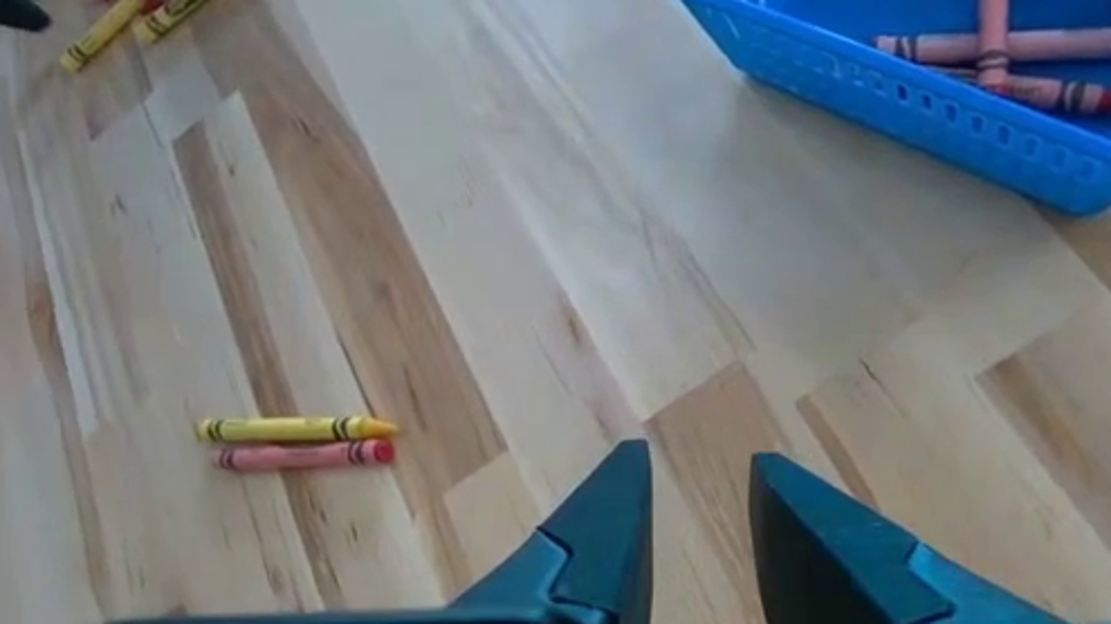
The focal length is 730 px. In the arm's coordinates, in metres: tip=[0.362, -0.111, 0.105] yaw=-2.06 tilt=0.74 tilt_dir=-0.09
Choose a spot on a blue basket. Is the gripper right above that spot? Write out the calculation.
Blue basket: at (777, 37)
Going straight down, the gripper lands at: (819, 531)
Error right in the image ≈ 0.006 m, ignoring height (the point only appears left of the landing spot because of the viewpoint)
Error up in the image ≈ 0.127 m
Image right, in the arm's axes = (cos(yaw), sin(yaw)) = (cos(-2.06), sin(-2.06)) = (-0.470, -0.883)
Image up, in the arm's axes = (-sin(yaw), cos(yaw)) = (0.883, -0.470)
Move = error right · image right + error up · image up = 0.006 · (-0.470, -0.883) + 0.127 · (0.883, -0.470) = (0.109, -0.065) m
Goal = tip + move = (0.362, -0.111) + (0.109, -0.065) = (0.471, -0.176) m
Distance to move = √(0.109² + (-0.065)²) = 0.127 m
Lined up (within 0.02 m)? 0.127 ≥ 0.02, so no
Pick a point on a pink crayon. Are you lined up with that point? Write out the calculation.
Pink crayon: at (373, 452)
Going straight down, the gripper lands at: (819, 531)
Error right in the image ≈ -0.152 m
Error up in the image ≈ 0.031 m
Image right, in the arm's axes = (cos(yaw), sin(yaw)) = (cos(-2.06), sin(-2.06)) = (-0.470, -0.883)
Image up, in the arm's axes = (-sin(yaw), cos(yaw)) = (0.883, -0.470)
Move = error right · image right + error up · image up = -0.152 · (-0.470, -0.883) + 0.031 · (0.883, -0.470) = (0.099, 0.120) m
Goal = tip + move = (0.362, -0.111) + (0.099, 0.120) = (0.461, 0.009) m
Distance to move = √(0.099² + 0.120²) = 0.156 m
Lined up (within 0.02 m)? 0.156 ≥ 0.02, so no
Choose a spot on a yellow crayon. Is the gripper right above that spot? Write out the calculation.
Yellow crayon: at (124, 12)
Going straight down, the gripper lands at: (819, 531)
Error right in the image ≈ -0.335 m
Error up in the image ≈ 0.271 m
Image right, in the arm's axes = (cos(yaw), sin(yaw)) = (cos(-2.06), sin(-2.06)) = (-0.470, -0.883)
Image up, in the arm's axes = (-sin(yaw), cos(yaw)) = (0.883, -0.470)
Move = error right · image right + error up · image up = -0.335 · (-0.470, -0.883) + 0.271 · (0.883, -0.470) = (0.397, 0.168) m
Goal = tip + move = (0.362, -0.111) + (0.397, 0.168) = (0.759, 0.057) m
Distance to move = √(0.397² + 0.168²) = 0.431 m
Lined up (within 0.02 m)? 0.431 ≥ 0.02, so no
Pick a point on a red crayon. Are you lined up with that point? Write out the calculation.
Red crayon: at (1096, 41)
Going straight down, the gripper lands at: (819, 531)
Error right in the image ≈ 0.091 m
Error up in the image ≈ 0.135 m
Image right, in the arm's axes = (cos(yaw), sin(yaw)) = (cos(-2.06), sin(-2.06)) = (-0.470, -0.883)
Image up, in the arm's axes = (-sin(yaw), cos(yaw)) = (0.883, -0.470)
Move = error right · image right + error up · image up = 0.091 · (-0.470, -0.883) + 0.135 · (0.883, -0.470) = (0.076, -0.144) m
Goal = tip + move = (0.362, -0.111) + (0.076, -0.144) = (0.438, -0.255) m
Distance to move = √(0.076² + (-0.144)²) = 0.163 m
Lined up (within 0.02 m)? 0.163 ≥ 0.02, so no
